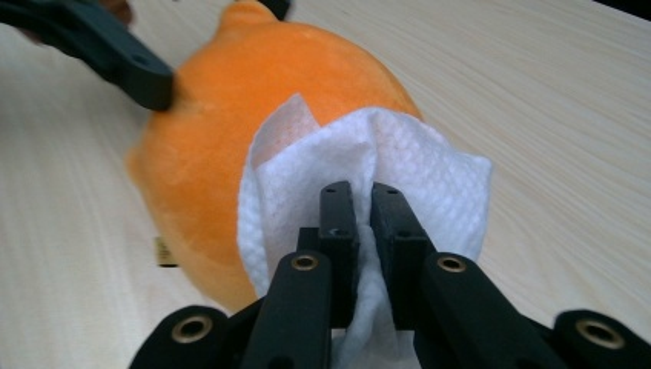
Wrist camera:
Checking point (140, 65) against point (40, 116), the farther from the camera turns out to be point (40, 116).
The range from the camera to the white crinkly wipe near (369, 185) is 10.8 cm.
The Euclidean distance from the white crinkly wipe near (369, 185) to point (446, 106) measures 18.9 cm.
Measured from the camera, point (446, 106) is 26.7 cm away.
The real-world distance between point (140, 65) and point (177, 229) is approximately 6.2 cm.
Point (54, 303) sits 16.7 cm from the camera.
